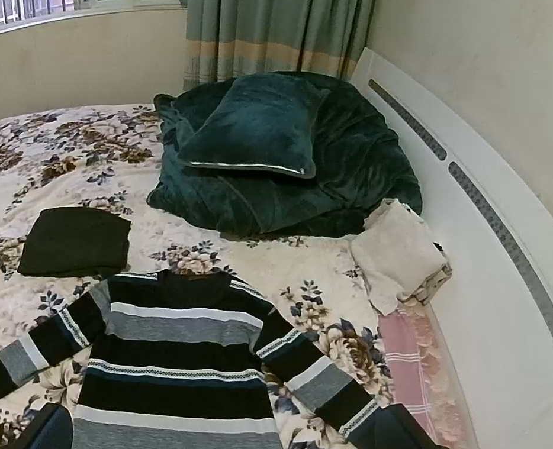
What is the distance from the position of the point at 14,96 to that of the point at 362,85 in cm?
191.5

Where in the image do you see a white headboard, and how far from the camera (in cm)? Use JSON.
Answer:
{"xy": [522, 232], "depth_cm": 70.4}

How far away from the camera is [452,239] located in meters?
0.94

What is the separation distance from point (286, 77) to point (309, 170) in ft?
1.85

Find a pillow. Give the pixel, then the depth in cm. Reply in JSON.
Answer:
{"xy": [256, 131], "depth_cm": 102.7}

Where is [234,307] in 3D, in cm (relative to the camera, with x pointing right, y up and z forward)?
(-9.9, -19.9, 84.4)

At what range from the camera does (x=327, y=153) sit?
3.549 ft

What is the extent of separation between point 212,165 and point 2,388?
0.78m

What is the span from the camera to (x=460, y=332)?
2.700ft

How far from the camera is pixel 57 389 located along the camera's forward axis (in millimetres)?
590

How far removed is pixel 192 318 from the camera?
79.4 cm

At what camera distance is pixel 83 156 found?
4.060 ft

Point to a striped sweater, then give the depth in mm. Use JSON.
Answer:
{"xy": [179, 391], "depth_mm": 644}

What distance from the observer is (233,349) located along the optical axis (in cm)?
75.6

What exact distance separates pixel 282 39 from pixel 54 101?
1.30m

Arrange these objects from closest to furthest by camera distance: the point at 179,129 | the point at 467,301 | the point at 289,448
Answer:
the point at 289,448 → the point at 467,301 → the point at 179,129

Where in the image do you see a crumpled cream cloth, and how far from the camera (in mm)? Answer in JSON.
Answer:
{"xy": [401, 255], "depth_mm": 956}

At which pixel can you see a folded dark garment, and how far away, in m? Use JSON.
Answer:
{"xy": [75, 241], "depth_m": 0.878}

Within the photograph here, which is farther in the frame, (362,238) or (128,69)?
(128,69)

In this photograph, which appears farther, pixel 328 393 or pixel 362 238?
pixel 362 238

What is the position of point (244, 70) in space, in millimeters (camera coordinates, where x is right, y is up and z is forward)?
(-143, 814, 1776)

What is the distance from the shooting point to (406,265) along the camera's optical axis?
0.94m
